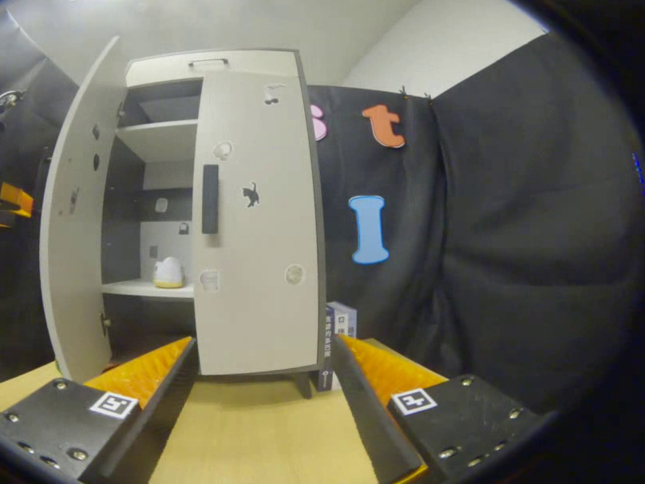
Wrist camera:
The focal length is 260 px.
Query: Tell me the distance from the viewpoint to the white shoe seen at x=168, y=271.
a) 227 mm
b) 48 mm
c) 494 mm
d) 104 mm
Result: c
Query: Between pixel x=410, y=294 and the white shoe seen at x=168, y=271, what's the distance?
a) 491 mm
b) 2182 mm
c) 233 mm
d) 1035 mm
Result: d
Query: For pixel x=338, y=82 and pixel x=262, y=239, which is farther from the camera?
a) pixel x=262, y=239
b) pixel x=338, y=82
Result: b
